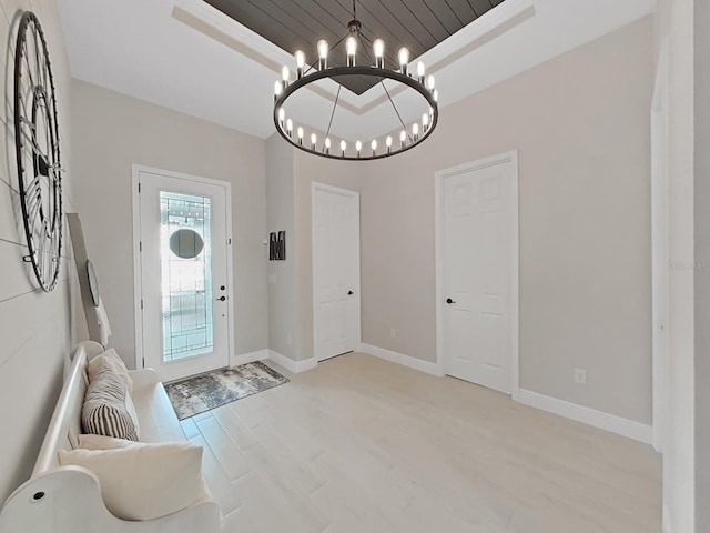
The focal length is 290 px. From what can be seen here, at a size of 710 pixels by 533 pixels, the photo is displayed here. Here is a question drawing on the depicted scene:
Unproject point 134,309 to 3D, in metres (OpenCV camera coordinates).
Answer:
(-2.27, 0.44, 2.98)

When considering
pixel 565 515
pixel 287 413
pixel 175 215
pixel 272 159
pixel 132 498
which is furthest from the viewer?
pixel 272 159

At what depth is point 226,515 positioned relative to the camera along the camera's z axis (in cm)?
153

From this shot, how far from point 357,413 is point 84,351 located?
204cm

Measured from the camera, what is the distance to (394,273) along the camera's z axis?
3.81m

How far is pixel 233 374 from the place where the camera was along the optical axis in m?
3.39

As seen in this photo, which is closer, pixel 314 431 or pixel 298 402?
pixel 314 431

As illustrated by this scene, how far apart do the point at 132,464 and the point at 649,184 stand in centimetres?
326

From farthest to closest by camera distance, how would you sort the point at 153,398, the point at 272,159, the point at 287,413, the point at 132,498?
the point at 272,159 → the point at 287,413 → the point at 153,398 → the point at 132,498

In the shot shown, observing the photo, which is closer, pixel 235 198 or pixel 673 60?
pixel 673 60

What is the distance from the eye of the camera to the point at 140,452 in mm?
950

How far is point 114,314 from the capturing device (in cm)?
288

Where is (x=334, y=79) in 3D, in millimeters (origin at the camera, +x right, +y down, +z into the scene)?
(-204, -1856, 2867)

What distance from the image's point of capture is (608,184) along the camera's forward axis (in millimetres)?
2217

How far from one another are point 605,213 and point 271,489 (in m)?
3.03

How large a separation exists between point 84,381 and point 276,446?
125 cm

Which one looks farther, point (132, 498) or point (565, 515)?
point (565, 515)

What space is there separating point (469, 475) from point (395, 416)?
781mm

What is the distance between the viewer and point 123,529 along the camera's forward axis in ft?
2.95

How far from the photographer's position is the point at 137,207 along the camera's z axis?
2.99 metres

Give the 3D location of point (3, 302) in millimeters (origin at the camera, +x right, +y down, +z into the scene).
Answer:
(-946, 97, 778)

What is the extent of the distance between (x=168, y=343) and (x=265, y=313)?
3.85ft

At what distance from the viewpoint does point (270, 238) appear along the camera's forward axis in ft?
12.9
